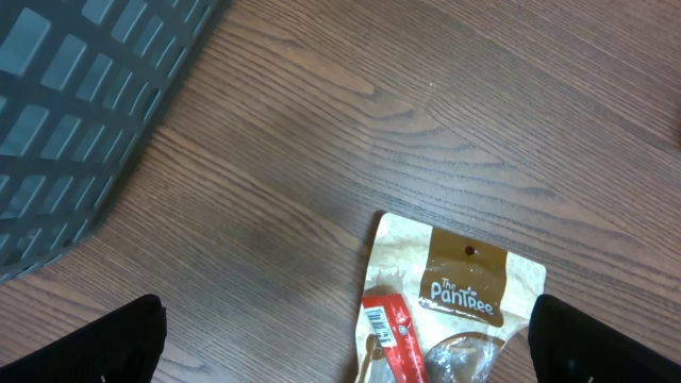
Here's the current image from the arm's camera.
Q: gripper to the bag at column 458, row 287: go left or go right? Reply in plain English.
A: Aligning the TCP with the bag at column 458, row 287 requires a shift to the right.
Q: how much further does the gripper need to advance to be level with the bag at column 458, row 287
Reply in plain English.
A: Measured along the approach axis, the fingertips are short of the bag at column 458, row 287 by 152 millimetres.
